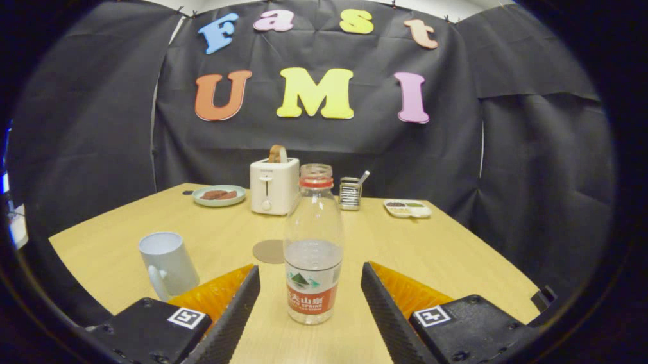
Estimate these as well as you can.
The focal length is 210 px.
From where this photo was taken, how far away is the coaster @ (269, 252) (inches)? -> 16.3 inches
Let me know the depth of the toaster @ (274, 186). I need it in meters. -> 0.611 meters
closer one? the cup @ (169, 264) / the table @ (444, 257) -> the cup
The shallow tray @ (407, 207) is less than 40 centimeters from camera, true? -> nope
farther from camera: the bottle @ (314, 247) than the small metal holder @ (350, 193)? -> nope
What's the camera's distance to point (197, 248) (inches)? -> 15.3 inches
